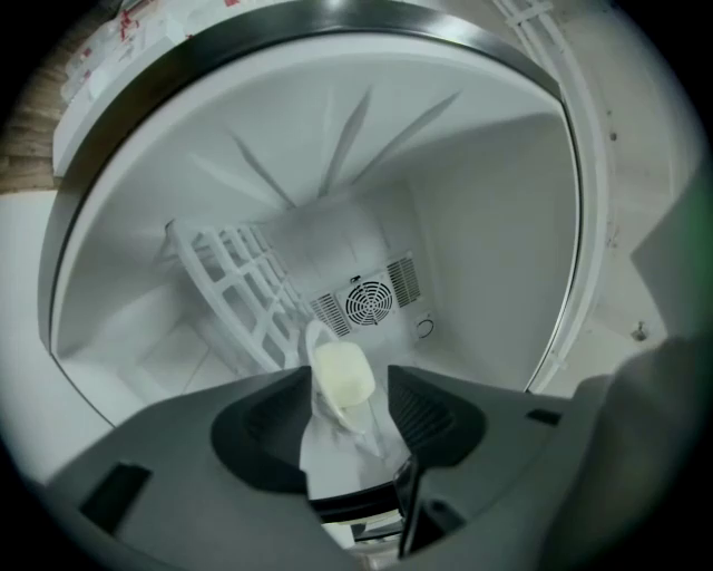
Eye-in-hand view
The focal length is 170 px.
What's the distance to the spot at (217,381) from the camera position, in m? That's 0.175 metres.
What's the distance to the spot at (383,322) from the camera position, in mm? Its depth is about 304 millimetres.
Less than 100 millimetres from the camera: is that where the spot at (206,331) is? nope
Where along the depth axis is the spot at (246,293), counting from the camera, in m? I'd say 0.092 metres.
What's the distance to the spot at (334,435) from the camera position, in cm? I'd say 24.1 centimetres.
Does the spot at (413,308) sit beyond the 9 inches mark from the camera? yep
